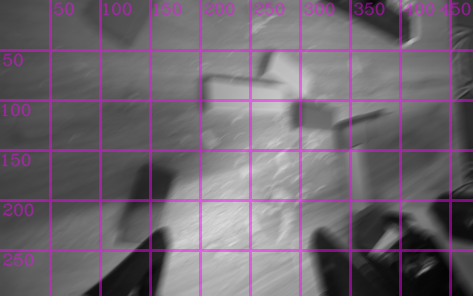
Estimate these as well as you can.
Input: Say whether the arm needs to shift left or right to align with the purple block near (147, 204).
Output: Left
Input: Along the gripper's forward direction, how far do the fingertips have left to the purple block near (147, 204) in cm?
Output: About 4.0 centimetres
